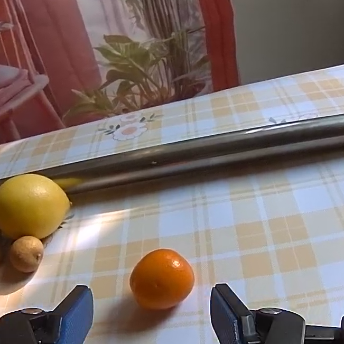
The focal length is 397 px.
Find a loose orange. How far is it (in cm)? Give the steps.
Pixel: (162, 279)
Edge pixels: (138, 303), (184, 258)
Size in the image = √((184 - 138)² + (303 - 258)²) = 64 px
Real size ≈ 3.9 cm
Distance from the camera = focal length · real size / size in the image = 397 · 3.9 / 64 = 24.2 cm
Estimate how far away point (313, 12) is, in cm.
117.2
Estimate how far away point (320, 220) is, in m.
0.26
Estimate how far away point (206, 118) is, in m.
0.41
